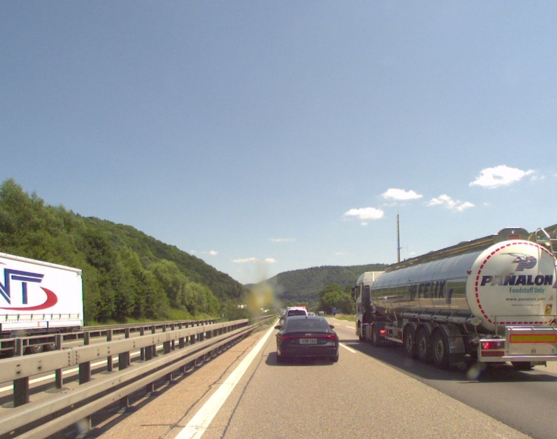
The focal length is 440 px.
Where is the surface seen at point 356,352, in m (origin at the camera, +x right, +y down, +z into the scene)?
(2.95, 4.91, 15.79)

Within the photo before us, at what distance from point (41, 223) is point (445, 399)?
51.2m

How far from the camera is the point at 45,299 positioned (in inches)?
760

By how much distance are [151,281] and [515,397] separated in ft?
250

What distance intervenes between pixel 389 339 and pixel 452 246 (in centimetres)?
628

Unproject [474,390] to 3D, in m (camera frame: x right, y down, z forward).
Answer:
(3.68, 3.14, 7.67)

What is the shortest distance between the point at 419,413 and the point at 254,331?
77.5ft

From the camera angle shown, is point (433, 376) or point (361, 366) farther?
point (361, 366)

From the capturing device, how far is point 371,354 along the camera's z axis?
14.6 meters

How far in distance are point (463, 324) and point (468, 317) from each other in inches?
61.5

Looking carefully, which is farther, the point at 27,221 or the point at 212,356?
the point at 27,221

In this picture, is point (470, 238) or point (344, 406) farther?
point (470, 238)

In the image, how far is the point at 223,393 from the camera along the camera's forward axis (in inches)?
305

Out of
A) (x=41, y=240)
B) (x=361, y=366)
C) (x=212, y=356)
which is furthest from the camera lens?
(x=41, y=240)

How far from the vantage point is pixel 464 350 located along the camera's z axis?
999cm

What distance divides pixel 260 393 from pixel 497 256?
580cm

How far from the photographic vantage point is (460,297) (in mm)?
10242

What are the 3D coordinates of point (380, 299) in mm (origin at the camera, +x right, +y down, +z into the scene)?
(4419, 3432, 18597)

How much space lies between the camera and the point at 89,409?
439 centimetres

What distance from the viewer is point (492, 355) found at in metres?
8.19

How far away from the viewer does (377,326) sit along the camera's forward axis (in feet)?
59.2

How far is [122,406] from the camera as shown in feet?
21.3

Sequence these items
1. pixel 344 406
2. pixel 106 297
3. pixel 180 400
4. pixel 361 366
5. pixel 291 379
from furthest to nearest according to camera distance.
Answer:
pixel 106 297
pixel 361 366
pixel 291 379
pixel 180 400
pixel 344 406
